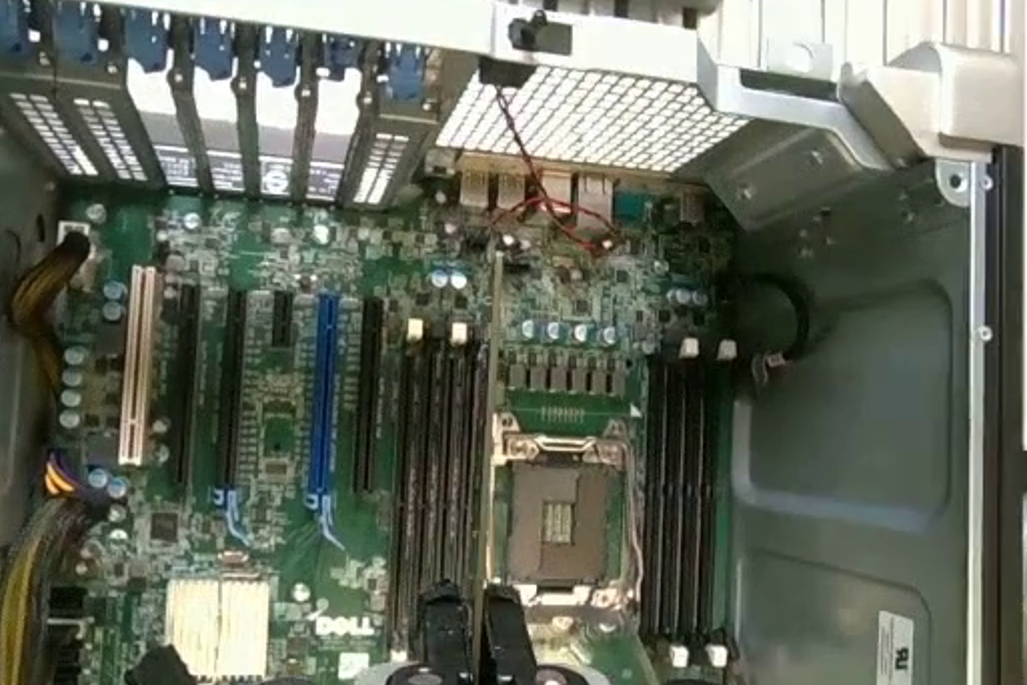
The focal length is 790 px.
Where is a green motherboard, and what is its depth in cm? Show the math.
Position in the image: (291, 377)
Endpoints: (55, 450), (643, 450)
Apparent size = 643 − 55 = 588 px
Real size ≈ 26.9 cm
Distance = focal length × real size ÷ apparent size = 790 × 26.9 ÷ 588 = 36.1 cm
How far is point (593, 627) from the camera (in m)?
0.375
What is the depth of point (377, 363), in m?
0.363
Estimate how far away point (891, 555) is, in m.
0.286
